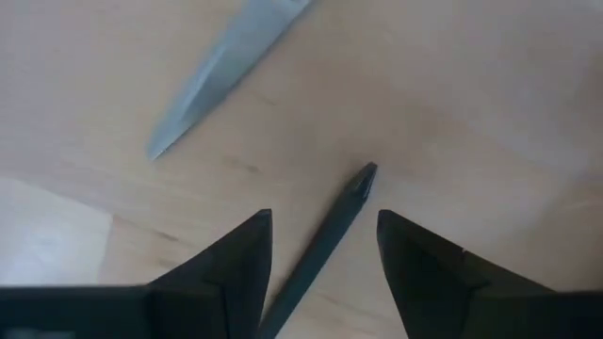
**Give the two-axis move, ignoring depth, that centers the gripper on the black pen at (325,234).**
left: 0.000 m, down: 0.013 m

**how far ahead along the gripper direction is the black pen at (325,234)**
0.010 m

